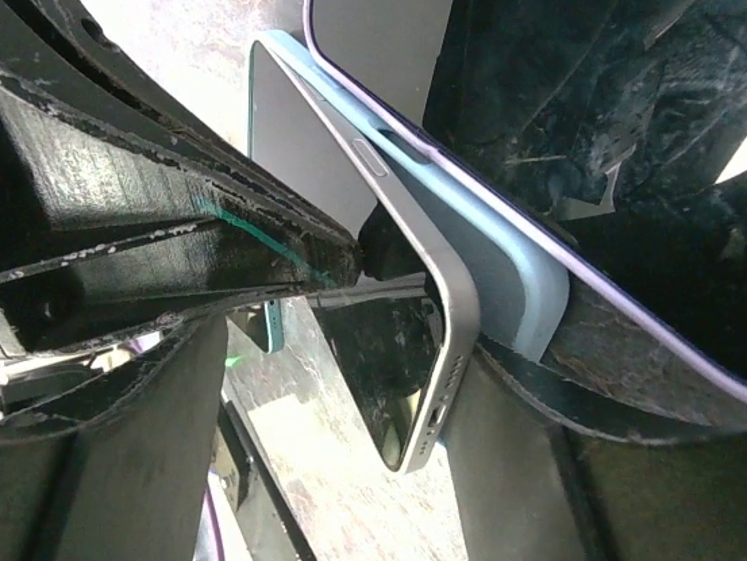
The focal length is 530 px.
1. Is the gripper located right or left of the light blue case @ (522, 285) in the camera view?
Left
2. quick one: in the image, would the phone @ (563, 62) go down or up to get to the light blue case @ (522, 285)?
Down
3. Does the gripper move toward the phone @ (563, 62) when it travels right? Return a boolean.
True
